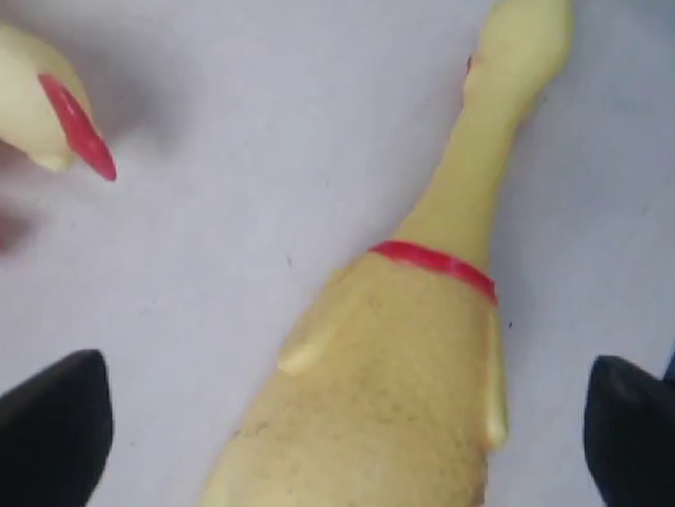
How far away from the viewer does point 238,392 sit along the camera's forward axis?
247 mm

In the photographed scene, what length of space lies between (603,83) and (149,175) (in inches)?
8.59

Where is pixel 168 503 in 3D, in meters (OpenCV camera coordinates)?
(-0.062, 0.091, 0.235)

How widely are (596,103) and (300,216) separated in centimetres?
15.5

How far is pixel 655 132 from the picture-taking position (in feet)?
0.985

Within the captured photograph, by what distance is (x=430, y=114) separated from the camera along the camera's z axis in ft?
0.936

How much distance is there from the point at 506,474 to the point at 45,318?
0.191 metres

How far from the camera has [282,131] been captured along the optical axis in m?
0.274

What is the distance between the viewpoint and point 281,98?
0.278m

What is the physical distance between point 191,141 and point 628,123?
206mm

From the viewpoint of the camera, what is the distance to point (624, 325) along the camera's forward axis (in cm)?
27.5

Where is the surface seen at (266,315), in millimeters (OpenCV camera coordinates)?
(-29, 25, 255)

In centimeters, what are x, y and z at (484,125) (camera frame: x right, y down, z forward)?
(5.9, -5.2, 24.9)

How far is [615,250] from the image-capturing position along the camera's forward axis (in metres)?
0.283

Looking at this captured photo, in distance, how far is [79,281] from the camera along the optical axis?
24.9cm

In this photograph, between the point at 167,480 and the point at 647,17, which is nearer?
the point at 167,480

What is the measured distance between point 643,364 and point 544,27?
0.491ft

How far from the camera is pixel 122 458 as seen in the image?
0.777ft

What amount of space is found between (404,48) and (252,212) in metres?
0.108
